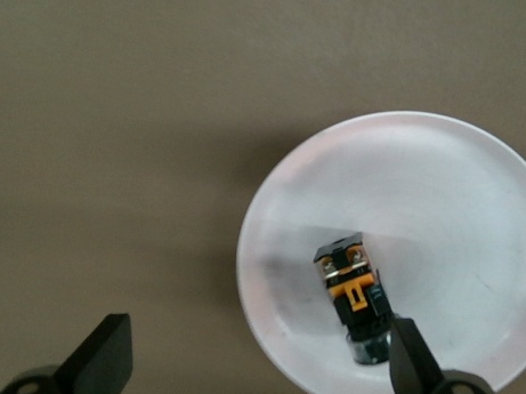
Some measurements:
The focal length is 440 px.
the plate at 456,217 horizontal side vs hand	right
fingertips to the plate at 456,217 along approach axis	9.4 centimeters
